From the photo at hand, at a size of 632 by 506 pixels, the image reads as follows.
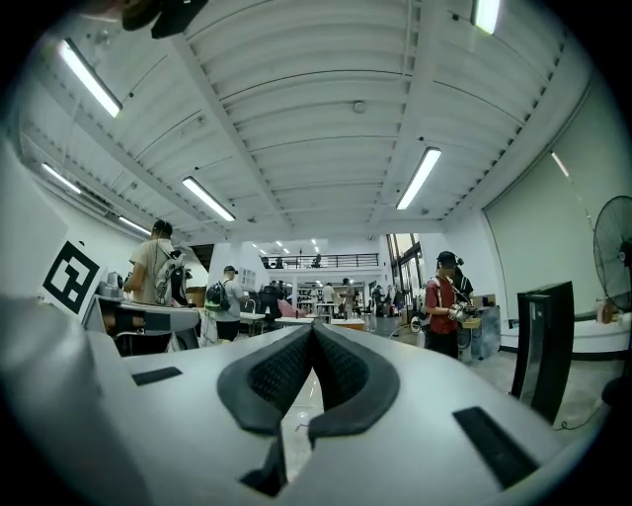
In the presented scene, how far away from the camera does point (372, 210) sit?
2869mm

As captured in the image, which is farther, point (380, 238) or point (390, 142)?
point (380, 238)

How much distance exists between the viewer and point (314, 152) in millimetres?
1683

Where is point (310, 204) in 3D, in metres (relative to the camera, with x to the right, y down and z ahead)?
(-0.066, -0.865, 2.745)

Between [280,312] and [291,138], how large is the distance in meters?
3.31

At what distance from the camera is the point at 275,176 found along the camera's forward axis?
205.4 centimetres

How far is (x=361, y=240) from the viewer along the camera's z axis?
484.6 centimetres

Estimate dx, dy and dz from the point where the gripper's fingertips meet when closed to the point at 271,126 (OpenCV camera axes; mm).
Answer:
(-458, -1395, 1200)

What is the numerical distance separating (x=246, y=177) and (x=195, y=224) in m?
2.48

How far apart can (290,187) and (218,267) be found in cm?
288.1

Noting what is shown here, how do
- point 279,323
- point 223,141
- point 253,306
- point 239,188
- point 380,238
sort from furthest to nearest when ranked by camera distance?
1. point 380,238
2. point 253,306
3. point 279,323
4. point 239,188
5. point 223,141

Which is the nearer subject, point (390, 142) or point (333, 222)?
point (390, 142)

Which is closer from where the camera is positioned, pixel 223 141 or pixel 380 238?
pixel 223 141

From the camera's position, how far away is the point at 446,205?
8.108 ft

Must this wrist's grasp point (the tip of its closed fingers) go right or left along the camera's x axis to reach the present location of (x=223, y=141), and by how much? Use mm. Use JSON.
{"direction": "left", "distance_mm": 1086}

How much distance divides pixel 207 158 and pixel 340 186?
2.01m

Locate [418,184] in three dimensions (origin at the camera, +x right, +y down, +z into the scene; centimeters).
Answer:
(136.5, -85.8, 162.7)

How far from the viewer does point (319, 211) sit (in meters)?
3.01

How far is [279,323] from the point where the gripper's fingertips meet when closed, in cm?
293.8

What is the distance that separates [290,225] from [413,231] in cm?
288.5

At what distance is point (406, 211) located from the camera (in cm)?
288.3

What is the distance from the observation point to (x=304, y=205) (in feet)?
9.12

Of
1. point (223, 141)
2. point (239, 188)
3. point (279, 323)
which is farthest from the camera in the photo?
point (279, 323)

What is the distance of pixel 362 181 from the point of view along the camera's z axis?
214.3cm

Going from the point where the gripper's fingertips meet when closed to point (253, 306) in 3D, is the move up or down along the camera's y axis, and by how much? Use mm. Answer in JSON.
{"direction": "down", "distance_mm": 1213}

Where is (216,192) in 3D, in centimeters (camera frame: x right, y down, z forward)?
(-172.1, -101.9, 226.8)

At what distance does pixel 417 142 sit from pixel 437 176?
86.8cm
